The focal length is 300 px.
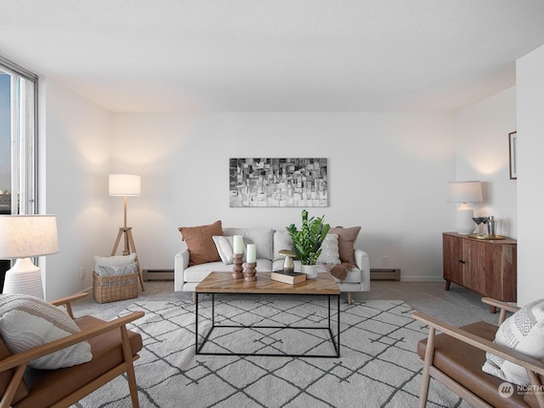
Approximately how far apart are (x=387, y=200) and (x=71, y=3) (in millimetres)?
4159

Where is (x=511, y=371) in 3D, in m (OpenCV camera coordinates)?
(1.01, 0.71, 1.30)

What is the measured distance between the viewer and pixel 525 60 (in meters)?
2.79

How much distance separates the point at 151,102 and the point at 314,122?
2.29 meters

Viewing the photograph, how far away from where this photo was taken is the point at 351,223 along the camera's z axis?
4.52 metres

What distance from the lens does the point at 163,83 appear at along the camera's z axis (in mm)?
3392

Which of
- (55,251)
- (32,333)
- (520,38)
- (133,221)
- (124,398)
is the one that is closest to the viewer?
(32,333)

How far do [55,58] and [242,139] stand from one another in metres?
2.37

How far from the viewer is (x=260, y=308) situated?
10.9 ft

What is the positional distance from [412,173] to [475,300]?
1859 mm

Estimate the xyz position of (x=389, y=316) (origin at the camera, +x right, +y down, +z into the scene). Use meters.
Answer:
(1.18, 1.14, 3.08)

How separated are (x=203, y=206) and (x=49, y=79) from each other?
233 cm

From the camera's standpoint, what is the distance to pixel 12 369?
1.22 meters

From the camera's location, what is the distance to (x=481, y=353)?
157cm

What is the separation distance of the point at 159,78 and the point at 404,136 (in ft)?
11.3

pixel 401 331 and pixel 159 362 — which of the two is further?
pixel 401 331

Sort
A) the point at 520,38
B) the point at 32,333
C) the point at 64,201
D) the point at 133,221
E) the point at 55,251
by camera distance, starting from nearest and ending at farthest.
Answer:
1. the point at 32,333
2. the point at 55,251
3. the point at 520,38
4. the point at 64,201
5. the point at 133,221

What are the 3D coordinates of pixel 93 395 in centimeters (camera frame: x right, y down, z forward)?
(-107, 114, 179)

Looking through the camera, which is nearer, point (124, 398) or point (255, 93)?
point (124, 398)

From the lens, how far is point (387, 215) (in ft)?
14.8

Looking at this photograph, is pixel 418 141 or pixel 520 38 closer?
pixel 520 38

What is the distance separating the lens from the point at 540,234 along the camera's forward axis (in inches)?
105

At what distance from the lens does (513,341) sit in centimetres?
132
